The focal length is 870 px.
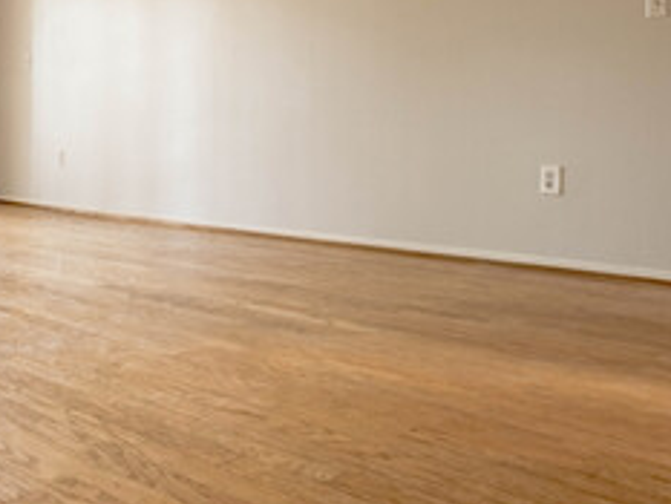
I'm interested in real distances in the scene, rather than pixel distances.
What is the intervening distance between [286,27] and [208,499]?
12.2 ft

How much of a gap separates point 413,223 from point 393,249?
16cm

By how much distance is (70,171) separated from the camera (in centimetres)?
614

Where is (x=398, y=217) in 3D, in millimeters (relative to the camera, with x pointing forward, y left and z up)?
(4527, -277, 189)

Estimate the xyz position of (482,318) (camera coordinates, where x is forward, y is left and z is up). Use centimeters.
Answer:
(310, -44, -19)

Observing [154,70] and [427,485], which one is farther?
[154,70]

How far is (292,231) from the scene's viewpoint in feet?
16.1

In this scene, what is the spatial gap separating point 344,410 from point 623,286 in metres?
2.10

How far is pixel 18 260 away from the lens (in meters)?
3.79

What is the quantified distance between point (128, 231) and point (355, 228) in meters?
1.36

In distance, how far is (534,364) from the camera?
2.56 metres

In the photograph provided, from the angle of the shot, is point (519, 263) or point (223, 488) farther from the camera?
point (519, 263)

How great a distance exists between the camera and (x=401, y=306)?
10.5 ft

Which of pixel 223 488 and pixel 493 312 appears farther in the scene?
pixel 493 312

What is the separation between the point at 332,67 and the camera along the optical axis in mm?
4671

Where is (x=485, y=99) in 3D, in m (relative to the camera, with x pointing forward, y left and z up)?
(4.24, -0.65, 0.72)

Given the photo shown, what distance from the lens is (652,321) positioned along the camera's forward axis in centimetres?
320

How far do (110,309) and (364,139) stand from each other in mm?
2070

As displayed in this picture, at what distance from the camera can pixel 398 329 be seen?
2.86 metres

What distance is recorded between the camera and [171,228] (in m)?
5.31

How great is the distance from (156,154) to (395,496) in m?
4.30

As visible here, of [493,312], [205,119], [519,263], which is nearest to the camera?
[493,312]

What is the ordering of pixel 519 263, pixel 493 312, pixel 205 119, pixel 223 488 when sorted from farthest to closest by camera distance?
pixel 205 119 → pixel 519 263 → pixel 493 312 → pixel 223 488
